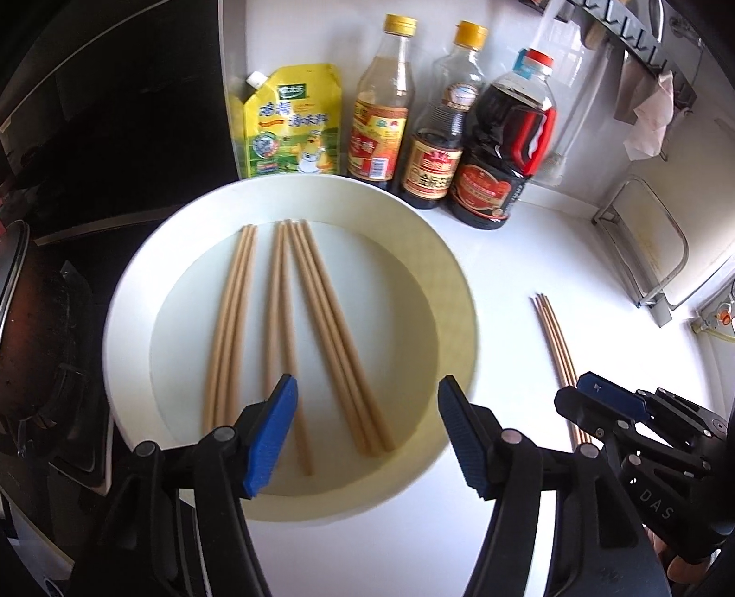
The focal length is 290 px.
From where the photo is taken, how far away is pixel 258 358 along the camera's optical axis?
21.2 cm

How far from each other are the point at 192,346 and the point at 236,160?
22.1cm

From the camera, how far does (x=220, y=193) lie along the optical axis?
9.27 inches

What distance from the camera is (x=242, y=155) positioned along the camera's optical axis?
30.6cm

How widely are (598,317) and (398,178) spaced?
1.178 feet

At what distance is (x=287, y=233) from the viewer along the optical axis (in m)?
0.28

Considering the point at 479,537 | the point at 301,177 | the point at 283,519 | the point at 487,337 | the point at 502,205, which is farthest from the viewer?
the point at 502,205

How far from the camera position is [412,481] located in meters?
0.13

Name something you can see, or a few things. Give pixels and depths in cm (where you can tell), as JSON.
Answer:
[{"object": "yellow pouch", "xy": [292, 127], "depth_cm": 30.9}, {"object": "dark stove", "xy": [83, 448]}, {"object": "white counter", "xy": [531, 257], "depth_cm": 35.8}, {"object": "loose chopsticks", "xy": [557, 345], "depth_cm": 27.8}, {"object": "white plate", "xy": [462, 294], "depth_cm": 21.2}]

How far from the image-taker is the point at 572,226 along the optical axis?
0.43 m

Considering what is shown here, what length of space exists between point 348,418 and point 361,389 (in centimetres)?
2.5

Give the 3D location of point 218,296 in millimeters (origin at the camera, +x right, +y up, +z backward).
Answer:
(-137, 2, -236)

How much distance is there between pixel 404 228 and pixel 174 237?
22.1 centimetres

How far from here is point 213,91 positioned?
0.20m

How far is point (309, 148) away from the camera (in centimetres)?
32.6

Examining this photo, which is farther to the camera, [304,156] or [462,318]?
[304,156]

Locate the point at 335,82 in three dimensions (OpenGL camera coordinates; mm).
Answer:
(-39, 268, -275)

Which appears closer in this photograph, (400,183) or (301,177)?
(301,177)
